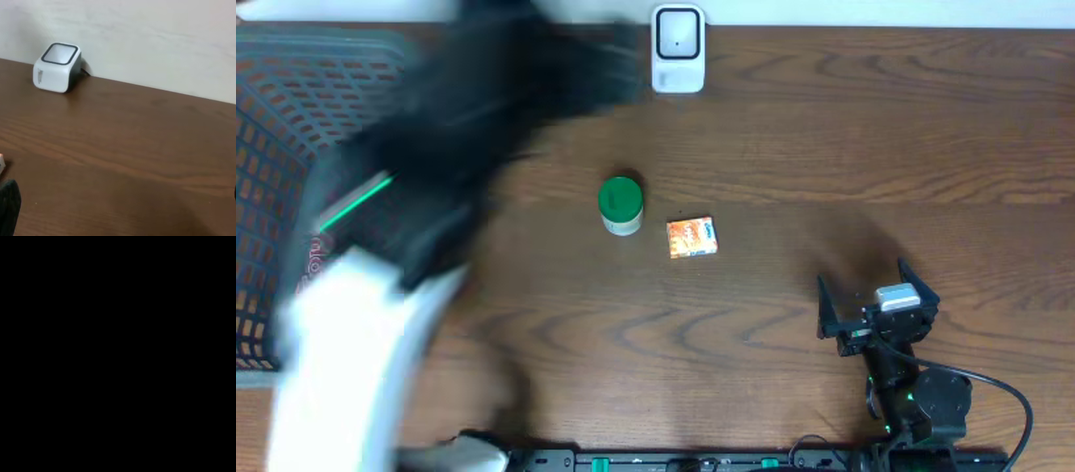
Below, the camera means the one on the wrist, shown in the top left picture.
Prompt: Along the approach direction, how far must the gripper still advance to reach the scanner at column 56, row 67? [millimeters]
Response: 395

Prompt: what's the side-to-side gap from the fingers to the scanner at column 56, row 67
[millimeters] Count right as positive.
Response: -149

